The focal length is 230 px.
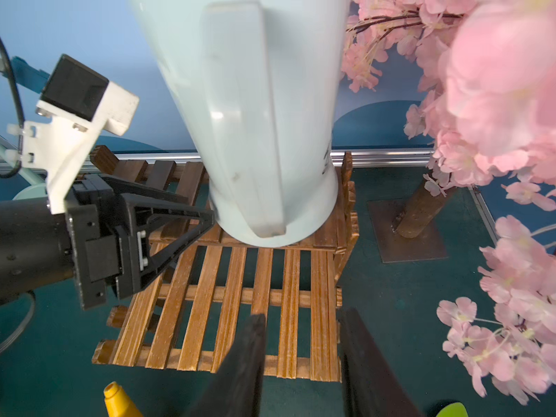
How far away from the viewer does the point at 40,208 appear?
6.18 inches

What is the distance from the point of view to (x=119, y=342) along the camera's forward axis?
1.074 feet

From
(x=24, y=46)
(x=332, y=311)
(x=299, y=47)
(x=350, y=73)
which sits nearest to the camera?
(x=299, y=47)

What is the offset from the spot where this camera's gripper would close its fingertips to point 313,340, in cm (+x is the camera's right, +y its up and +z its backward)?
(3.7, -11.4, -21.7)

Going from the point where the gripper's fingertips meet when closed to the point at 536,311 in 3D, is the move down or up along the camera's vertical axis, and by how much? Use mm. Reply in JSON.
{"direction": "down", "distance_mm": 35}

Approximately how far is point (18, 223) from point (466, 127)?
9.32 inches

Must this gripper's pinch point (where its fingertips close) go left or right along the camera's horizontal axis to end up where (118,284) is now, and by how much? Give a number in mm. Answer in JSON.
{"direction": "left", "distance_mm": 121}

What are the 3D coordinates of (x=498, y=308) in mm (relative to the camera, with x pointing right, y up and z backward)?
(205, -87, -210)

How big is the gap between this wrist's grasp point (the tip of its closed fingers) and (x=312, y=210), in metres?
0.13

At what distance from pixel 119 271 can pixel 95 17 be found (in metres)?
0.42

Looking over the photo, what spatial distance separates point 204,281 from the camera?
35.6 centimetres

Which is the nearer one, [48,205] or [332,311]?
[48,205]

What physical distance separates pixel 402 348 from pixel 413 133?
35.0 cm

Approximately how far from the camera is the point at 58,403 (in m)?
0.43

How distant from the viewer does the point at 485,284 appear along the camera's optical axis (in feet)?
0.67

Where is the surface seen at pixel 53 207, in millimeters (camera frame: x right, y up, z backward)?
(-142, 1, -157)

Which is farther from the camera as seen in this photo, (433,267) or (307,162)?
(433,267)

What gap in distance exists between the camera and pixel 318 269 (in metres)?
0.35

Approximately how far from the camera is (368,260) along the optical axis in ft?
1.63

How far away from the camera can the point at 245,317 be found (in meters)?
0.39

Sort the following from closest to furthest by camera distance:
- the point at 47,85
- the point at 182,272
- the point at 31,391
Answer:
the point at 47,85, the point at 182,272, the point at 31,391

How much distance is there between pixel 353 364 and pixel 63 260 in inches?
7.38

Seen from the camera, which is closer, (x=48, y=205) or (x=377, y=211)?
(x=48, y=205)

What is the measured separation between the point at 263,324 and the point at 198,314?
280 millimetres

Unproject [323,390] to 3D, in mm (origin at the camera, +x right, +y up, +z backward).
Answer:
(78, -287, -406)

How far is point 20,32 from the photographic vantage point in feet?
1.29

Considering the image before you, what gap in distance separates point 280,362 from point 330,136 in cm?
26.7
